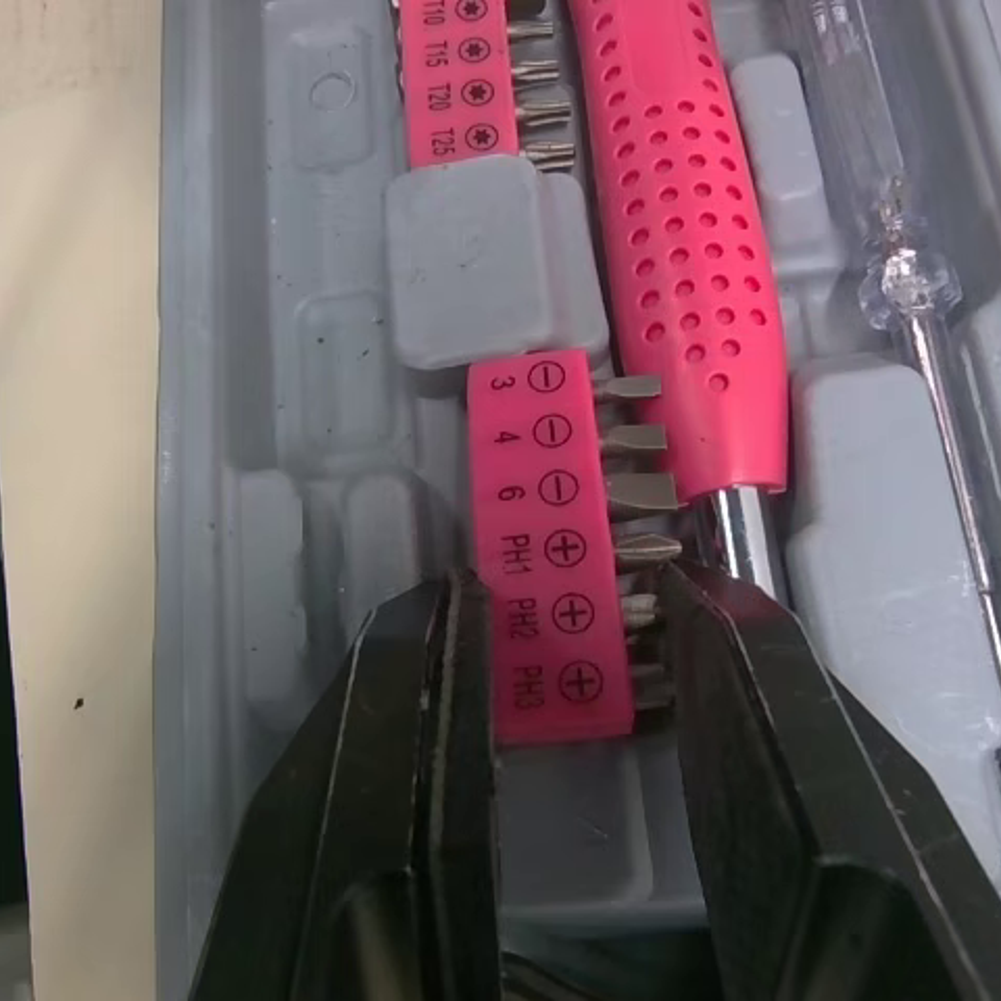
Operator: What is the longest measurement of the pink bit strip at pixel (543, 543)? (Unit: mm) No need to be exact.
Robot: 49
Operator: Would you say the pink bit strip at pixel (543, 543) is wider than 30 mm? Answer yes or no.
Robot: no
